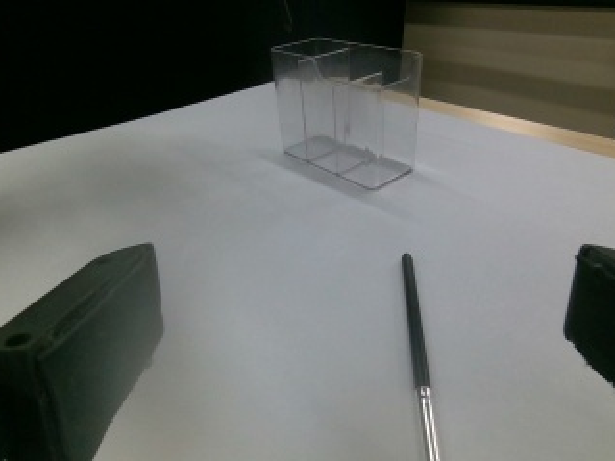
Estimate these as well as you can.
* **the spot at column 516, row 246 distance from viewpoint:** 27 centimeters
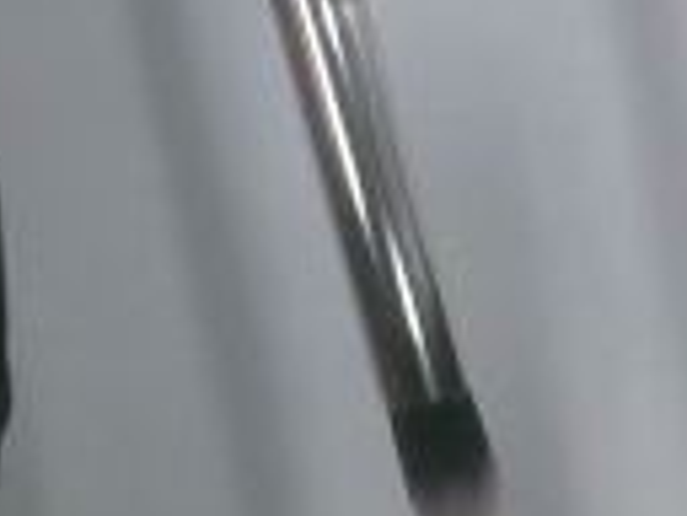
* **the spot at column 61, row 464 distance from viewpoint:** 17 centimeters
